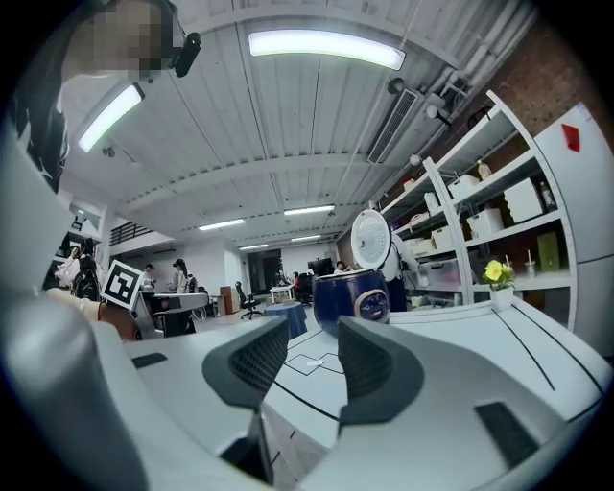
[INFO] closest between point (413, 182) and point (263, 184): Point (413, 182).
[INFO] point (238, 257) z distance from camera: 17.7 ft.
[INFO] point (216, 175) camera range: 6.4 ft.
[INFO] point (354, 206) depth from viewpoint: 14.1 ft.
